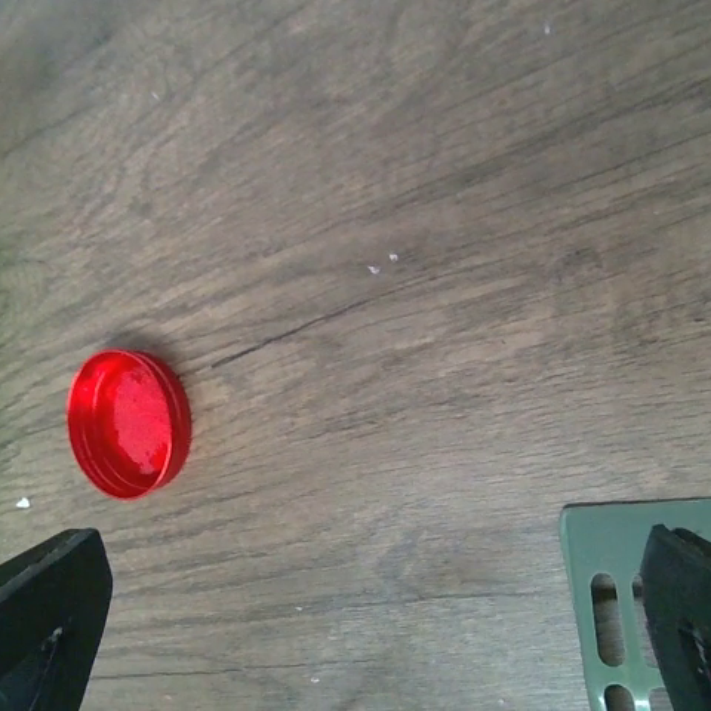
Query: If this photo were rotated 180 degrees, would the red lid end up left of centre? Format: JSON
Result: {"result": "no"}
Query: If this photo were cropped to just its right half, would most of the red lid survive the crop? Format: JSON
Result: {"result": "no"}
